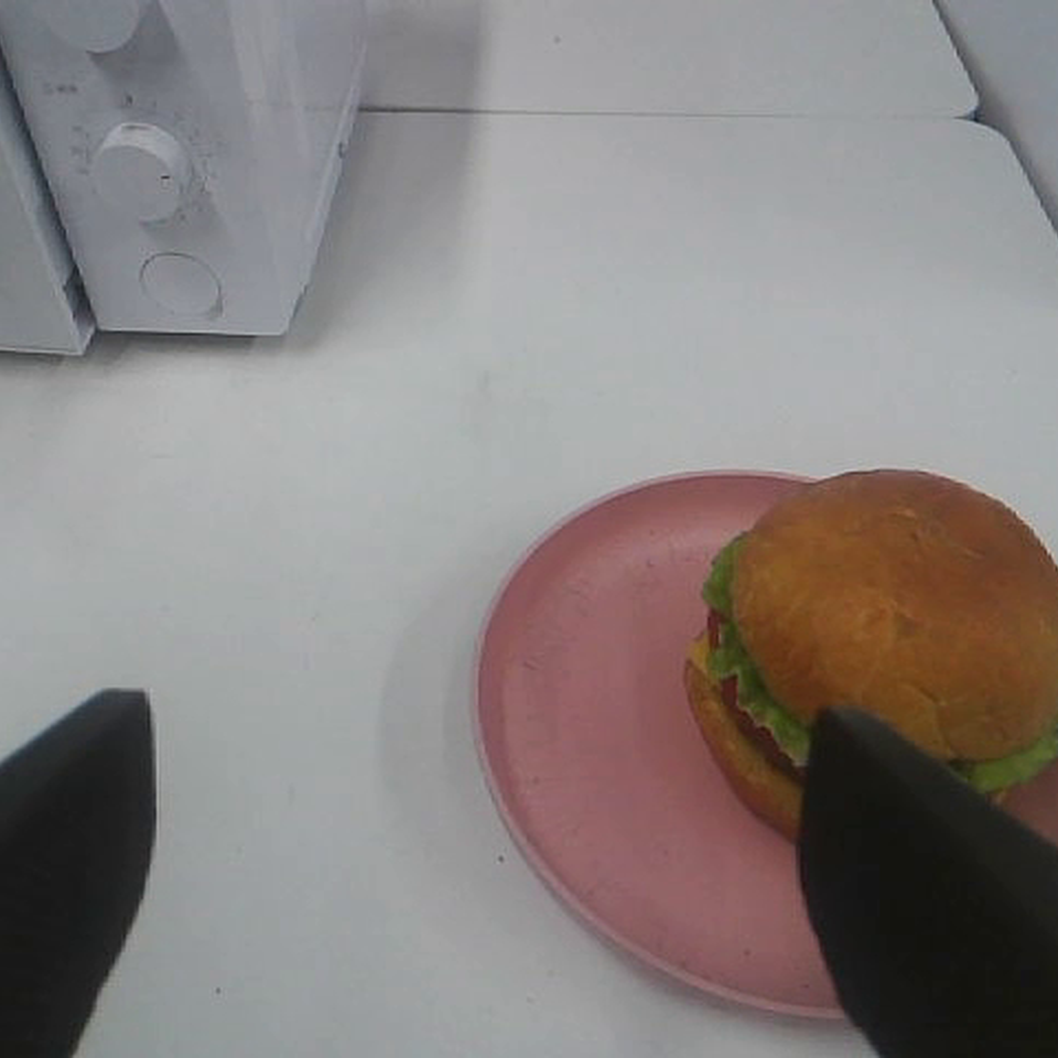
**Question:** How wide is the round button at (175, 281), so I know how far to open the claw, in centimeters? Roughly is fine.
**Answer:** About 3 centimeters

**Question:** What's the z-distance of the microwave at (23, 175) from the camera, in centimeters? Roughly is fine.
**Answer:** About 47 centimeters

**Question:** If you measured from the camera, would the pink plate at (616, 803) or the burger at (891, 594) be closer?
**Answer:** The burger

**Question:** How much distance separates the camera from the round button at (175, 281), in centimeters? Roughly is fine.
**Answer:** About 51 centimeters

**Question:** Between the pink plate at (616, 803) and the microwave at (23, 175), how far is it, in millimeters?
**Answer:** About 352 millimeters

